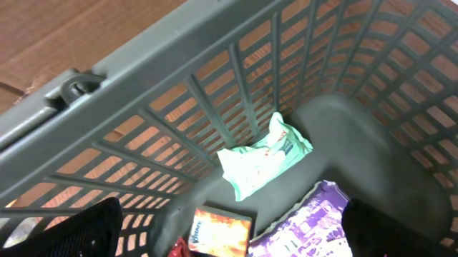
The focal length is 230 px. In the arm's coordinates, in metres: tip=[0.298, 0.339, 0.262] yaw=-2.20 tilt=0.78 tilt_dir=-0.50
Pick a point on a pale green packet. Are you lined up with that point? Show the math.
Pale green packet: pixel (253, 164)
Spot straight below the gripper: (251, 206)
Offset right in the picture ≈ 0.005 m
Offset up in the picture ≈ 0.052 m
Picture right, in the arm's axes = (cos(yaw), sin(yaw)) = (cos(-2.20), sin(-2.20)) = (-0.589, -0.808)
Picture up, in the arm's axes = (-sin(yaw), cos(yaw)) = (0.808, -0.589)
Move = offset right * picture right + offset up * picture up = 0.005 * (-0.589, -0.808) + 0.052 * (0.808, -0.589) = (0.039, -0.035) m
New position = tip + move = (0.298, 0.339) + (0.039, -0.035) = (0.337, 0.304) m
Distance to move = sqrt(0.039^2 + (-0.035)^2) = 0.052 m
Lined up (within 0.02 m)? 0.052 >= 0.02, so no
